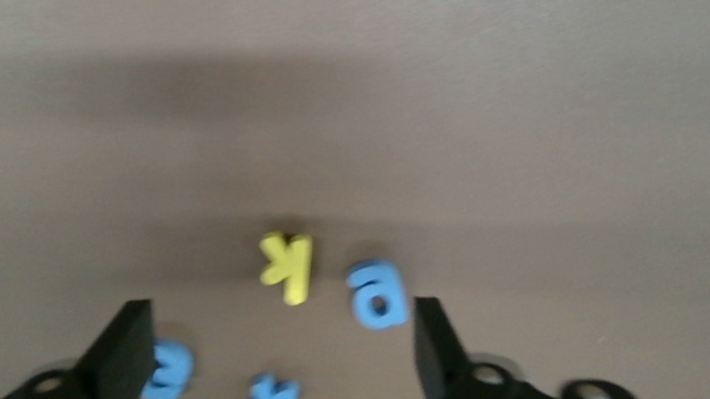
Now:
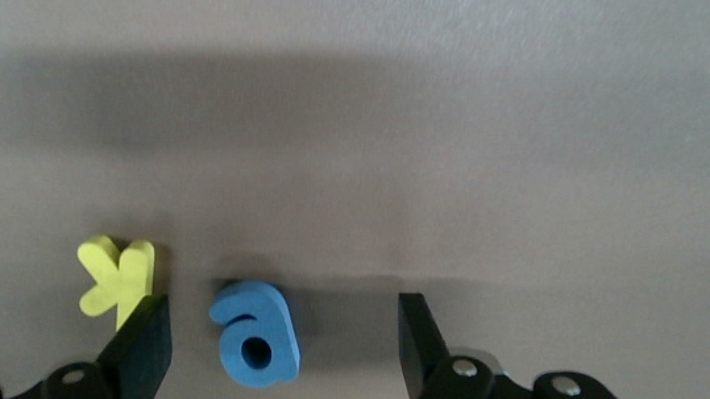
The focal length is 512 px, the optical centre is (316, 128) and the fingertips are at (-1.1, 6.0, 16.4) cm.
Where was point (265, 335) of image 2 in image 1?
[385, 293]
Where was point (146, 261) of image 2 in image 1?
[307, 247]
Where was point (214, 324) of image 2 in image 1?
[348, 288]
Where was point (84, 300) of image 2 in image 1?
[267, 274]
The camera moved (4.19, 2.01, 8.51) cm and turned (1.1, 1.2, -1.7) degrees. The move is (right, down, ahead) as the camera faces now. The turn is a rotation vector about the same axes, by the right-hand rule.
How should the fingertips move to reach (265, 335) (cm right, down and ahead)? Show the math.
Match in image 1: (385, 293)
Lens distortion: small
Without the rotation = (385, 293) rotated by (-1.1, -1.2, 1.7) degrees = (369, 305)
Shift in x = 369 - 265 = 104 px
Pixels from centre = 369 - 316 = 53 px
Depth = (focal length · move right - pixels from centre · move ahead) / shift = (512 · 4.19 - 53 · 8.51) / 104 = (2145.28 - 451.03) / 104 = 1694.25 / 104 = 16.3 cm
Right of the camera = (x - centre x) · depth / focal length = (265 - 316) · 16.3 / 512 = -1.6 cm
Down from the camera = (y - centre y) · depth / focal length = (335 - 128) · 16.3 / 512 = 6.6 cm
From the fingertips = (right, down, depth) - fingertips = (-1.6, 6.6, 16.3) - (-1.1, 6.0, 16.4) = (-0.5, 0.6, -0.1) cm
Between the fingers? yes
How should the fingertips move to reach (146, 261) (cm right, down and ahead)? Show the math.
Match in image 1: (307, 247)
Lens distortion: small
Without the rotation = (307, 247) rotated by (-1.1, -1.2, 1.7) degrees = (293, 257)
Shift in x = 293 - 146 = 147 px
Pixels from centre = 293 - 316 = -23 px
Depth = (focal length · move right - pixels from centre · move ahead) / shift = (512 · 4.19 - (-23) · 8.51) / 147 = (2145.28 - (-195.73)) / 147 = 2341.01 / 147 = 15.9 cm
Right of the camera = (x - centre x) · depth / focal length = (146 - 316) · 15.9 / 512 = -5.3 cm
Down from the camera = (y - centre y) · depth / focal length = (261 - 128) · 15.9 / 512 = 4.1 cm
From the fingertips = (right, down, depth) - fingertips = (-5.3, 4.1, 15.9) - (-1.1, 6.0, 16.4) = (-4.2, -1.9, -0.5) cm
Between the fingers? no
